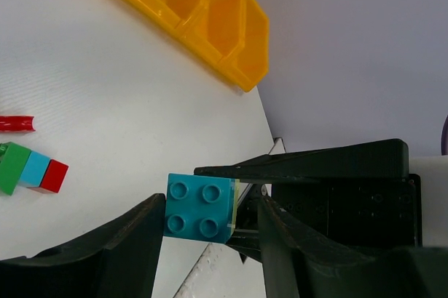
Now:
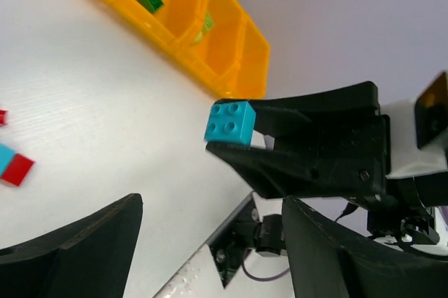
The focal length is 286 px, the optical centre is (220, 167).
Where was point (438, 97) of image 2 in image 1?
moved
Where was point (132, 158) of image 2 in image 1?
[151, 149]
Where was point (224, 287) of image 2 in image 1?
[243, 262]
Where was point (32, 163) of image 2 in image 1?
[67, 167]
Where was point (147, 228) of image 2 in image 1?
hidden
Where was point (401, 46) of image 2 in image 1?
[401, 12]
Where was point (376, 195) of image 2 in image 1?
moved
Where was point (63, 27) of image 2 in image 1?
[71, 18]
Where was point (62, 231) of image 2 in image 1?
on the gripper
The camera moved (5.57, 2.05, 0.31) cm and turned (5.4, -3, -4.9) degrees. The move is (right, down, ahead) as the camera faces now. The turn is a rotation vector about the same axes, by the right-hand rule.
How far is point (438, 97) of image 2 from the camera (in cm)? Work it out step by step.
Same point in image 1: it moved, so can't triangulate
Depth by eye ≈ 18.0 cm
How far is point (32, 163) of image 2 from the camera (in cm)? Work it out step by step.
Same point in image 1: (67, 167)
Lens distortion: small
With the camera's turn undone = (67, 167) rotated by (-5.4, 3, 4.9) degrees = (85, 181)
Disparity in x = 85 − 32 = 53 px
Pixels from centre = 85 − 220 = -135 px
Depth = (focal length × move right − pixels from centre × move ahead) / disparity = (286 × 5.57 − (-135) × 0.31) / 53 = (1593.02 − (-41.85)) / 53 = 1634.87 / 53 = 30.8 cm
